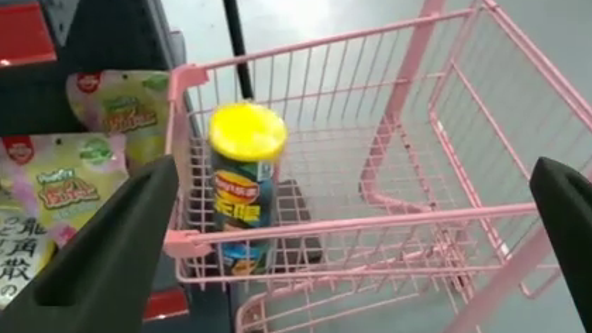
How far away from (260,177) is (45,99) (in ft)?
1.632

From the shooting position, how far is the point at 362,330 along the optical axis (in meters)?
1.104

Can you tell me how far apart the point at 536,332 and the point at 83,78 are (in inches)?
44.15

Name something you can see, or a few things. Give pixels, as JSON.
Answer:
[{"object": "pink cart", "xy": [486, 117]}]

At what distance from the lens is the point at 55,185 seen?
1.984 ft

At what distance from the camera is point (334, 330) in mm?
1107

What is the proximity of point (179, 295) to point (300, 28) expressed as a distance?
68.41 inches

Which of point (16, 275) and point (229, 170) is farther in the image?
point (16, 275)

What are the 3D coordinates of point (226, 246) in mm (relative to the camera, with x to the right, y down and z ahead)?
(-72, 84, 480)

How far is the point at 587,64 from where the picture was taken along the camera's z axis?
194.4 centimetres

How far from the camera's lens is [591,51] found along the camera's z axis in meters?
2.007

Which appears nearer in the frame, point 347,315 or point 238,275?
point 238,275

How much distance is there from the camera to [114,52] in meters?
0.709

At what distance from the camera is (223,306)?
3.412 ft

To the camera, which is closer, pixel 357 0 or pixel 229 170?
pixel 229 170

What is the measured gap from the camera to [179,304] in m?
0.659

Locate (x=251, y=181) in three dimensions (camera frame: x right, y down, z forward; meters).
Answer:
(-0.040, 0.014, 0.415)

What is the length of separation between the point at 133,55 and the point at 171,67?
2.42 inches
